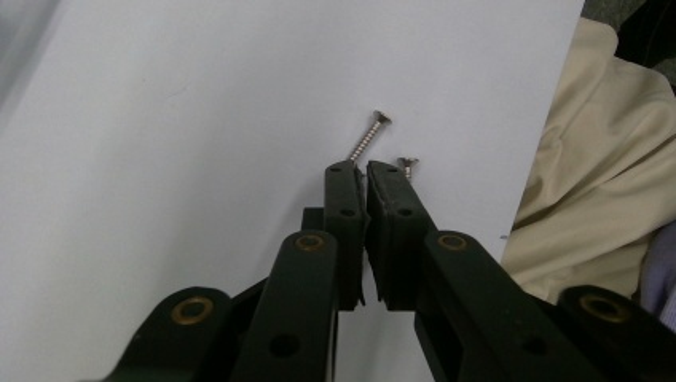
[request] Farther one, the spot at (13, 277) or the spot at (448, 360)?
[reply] the spot at (13, 277)
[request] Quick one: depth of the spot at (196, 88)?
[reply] roughly 113 mm
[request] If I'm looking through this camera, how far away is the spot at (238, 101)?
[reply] roughly 113 mm
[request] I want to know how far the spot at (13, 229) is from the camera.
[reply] roughly 105 mm
